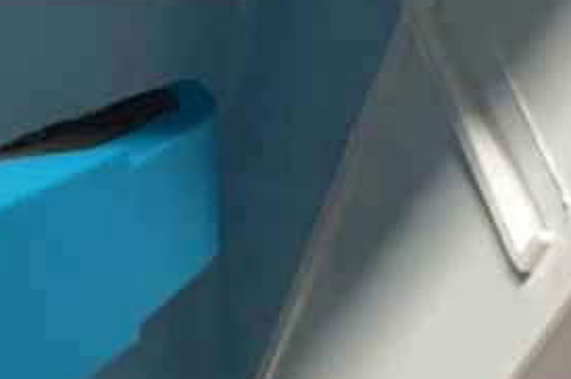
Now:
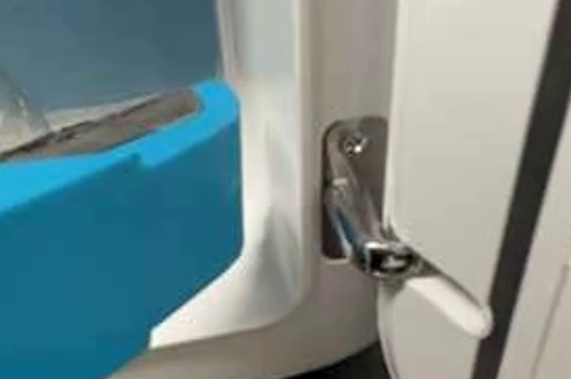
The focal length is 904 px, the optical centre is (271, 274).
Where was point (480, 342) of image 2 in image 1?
out of view
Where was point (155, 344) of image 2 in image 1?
out of view
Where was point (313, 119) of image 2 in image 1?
out of view
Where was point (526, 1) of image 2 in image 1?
out of view
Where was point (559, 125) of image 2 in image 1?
out of view
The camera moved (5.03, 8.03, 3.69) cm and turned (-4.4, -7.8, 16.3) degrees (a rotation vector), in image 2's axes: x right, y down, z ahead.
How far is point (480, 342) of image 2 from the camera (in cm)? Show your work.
In image 1: out of view, so can't triangulate
Depth ~ 15.3 cm
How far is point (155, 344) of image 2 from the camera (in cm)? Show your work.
In image 1: out of view, so can't triangulate
Depth ~ 19.2 cm
